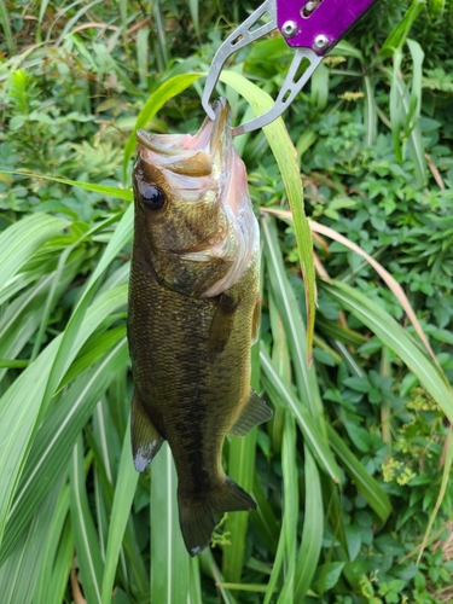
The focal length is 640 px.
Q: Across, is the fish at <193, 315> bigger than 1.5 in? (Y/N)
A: Y
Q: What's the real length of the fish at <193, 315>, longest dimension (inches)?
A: 10.1 in
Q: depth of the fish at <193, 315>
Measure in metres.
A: 0.367 m
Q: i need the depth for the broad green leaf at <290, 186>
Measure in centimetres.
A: 36.2 cm
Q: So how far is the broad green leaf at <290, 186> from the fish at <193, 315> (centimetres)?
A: 9.1 cm
